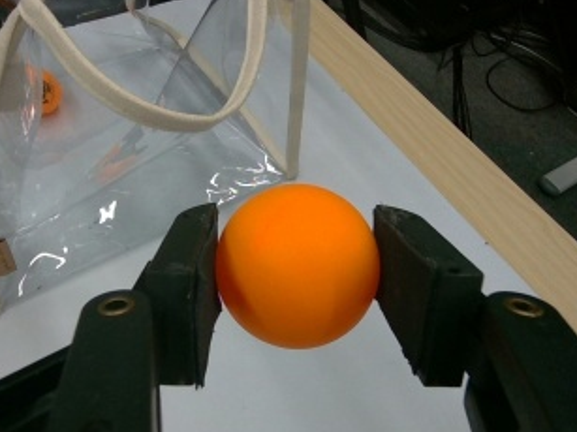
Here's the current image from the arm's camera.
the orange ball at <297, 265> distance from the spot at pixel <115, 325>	3.5 cm
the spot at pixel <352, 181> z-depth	36.0 cm
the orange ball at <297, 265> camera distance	8.0 cm
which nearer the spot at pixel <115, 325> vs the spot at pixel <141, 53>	The spot at pixel <115, 325>
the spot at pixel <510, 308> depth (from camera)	6.9 cm
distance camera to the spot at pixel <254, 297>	8.2 cm
